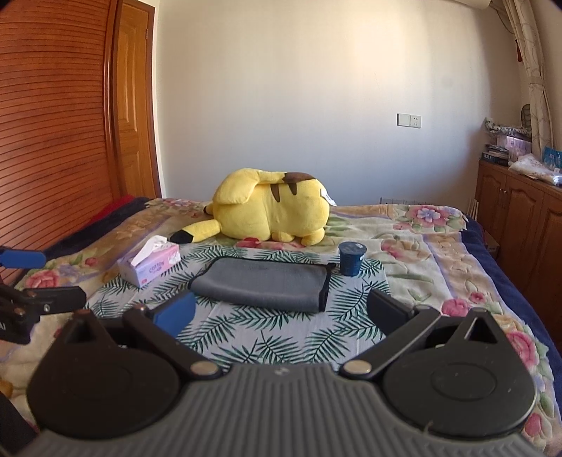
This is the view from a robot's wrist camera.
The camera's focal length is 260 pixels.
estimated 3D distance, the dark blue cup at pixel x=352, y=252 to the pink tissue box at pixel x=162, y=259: 0.466m.
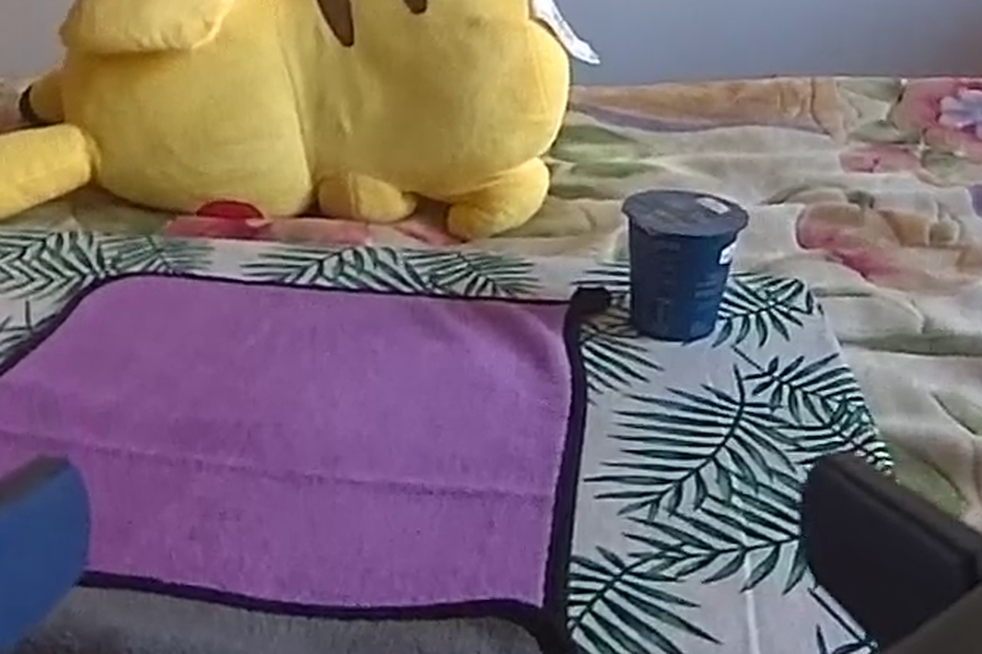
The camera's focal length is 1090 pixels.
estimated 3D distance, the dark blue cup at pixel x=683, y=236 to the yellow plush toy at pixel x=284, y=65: 0.345m.
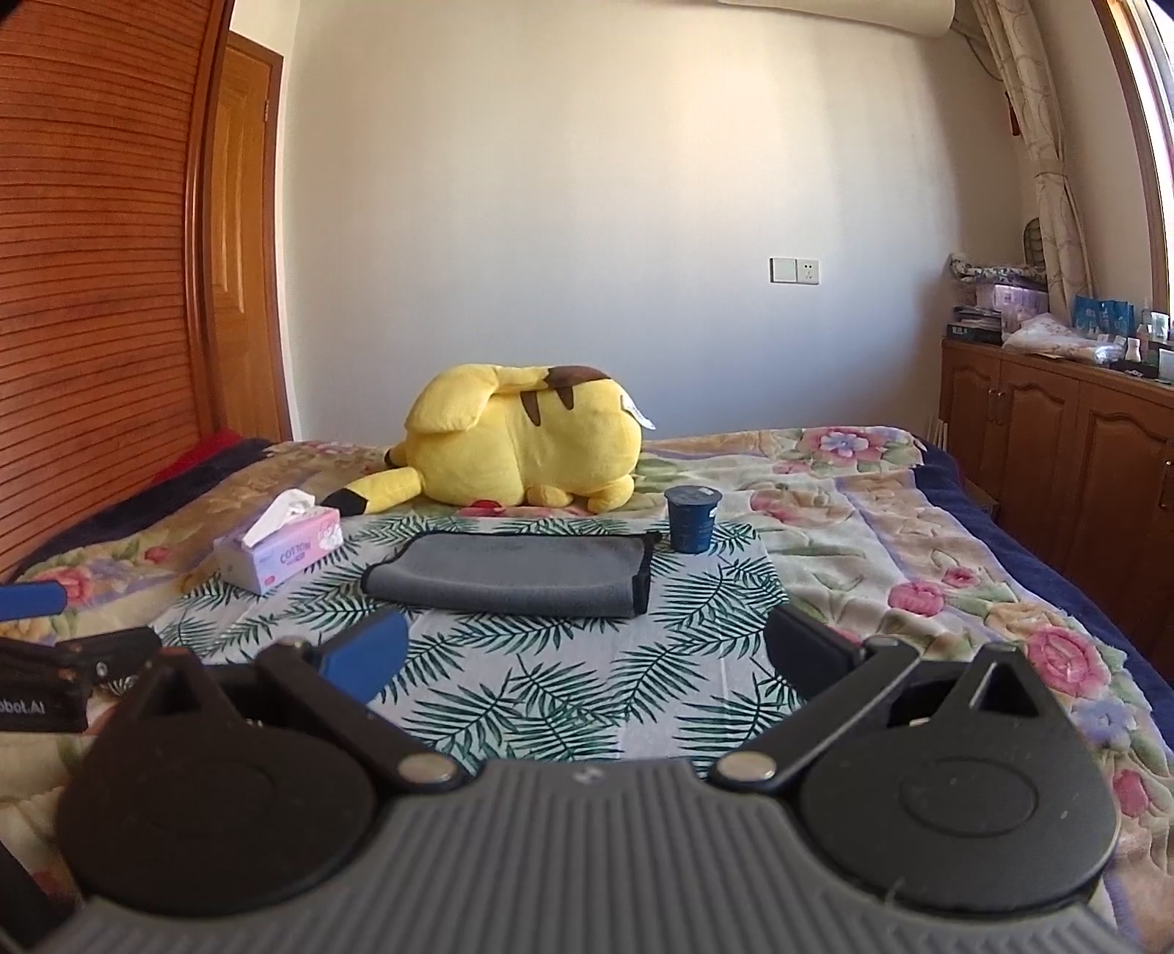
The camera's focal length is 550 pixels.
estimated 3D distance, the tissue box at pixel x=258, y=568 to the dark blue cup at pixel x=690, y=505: 0.499m.
